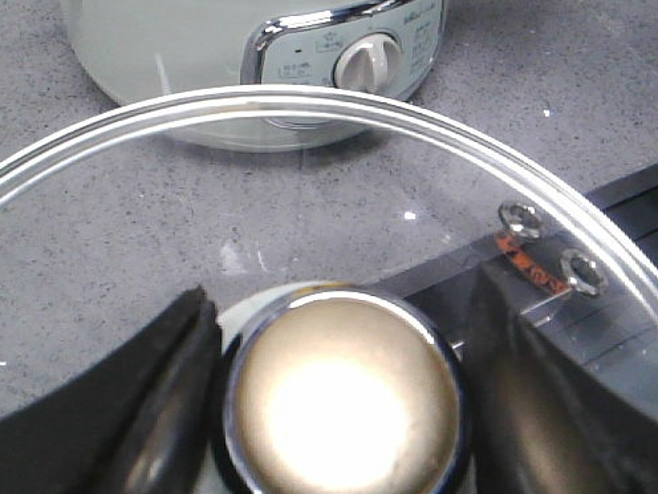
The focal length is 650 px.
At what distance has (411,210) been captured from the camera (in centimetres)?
39.4

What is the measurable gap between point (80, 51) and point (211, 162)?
0.10m

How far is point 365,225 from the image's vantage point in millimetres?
391

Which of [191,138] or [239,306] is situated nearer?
[239,306]

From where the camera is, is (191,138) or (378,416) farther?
(191,138)

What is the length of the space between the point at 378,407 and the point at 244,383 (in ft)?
0.07

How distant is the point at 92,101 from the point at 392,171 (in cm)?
19.9

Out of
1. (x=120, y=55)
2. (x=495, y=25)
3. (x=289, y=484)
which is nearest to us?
(x=289, y=484)

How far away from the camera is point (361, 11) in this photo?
0.31m

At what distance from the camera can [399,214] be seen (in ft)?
1.29

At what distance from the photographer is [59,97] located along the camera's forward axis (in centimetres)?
42.4

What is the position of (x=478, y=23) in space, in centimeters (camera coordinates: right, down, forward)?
(11.7, -17.5, 49.6)

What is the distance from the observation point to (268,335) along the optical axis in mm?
108

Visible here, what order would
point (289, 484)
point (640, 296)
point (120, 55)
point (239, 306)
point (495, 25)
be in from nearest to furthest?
point (289, 484) → point (239, 306) → point (640, 296) → point (120, 55) → point (495, 25)

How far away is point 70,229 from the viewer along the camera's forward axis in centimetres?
37.5

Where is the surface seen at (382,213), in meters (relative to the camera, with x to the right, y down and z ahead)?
(0.033, -0.021, 0.395)

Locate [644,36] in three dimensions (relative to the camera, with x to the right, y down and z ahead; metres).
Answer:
(0.252, -0.168, 0.502)

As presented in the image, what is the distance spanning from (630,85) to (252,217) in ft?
0.98

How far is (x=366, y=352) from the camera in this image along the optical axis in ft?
0.35

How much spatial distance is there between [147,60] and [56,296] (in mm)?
133

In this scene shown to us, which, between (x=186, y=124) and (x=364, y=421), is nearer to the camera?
(x=364, y=421)

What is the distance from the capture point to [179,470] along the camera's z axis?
97 millimetres

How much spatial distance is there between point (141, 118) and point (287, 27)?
13.7 centimetres
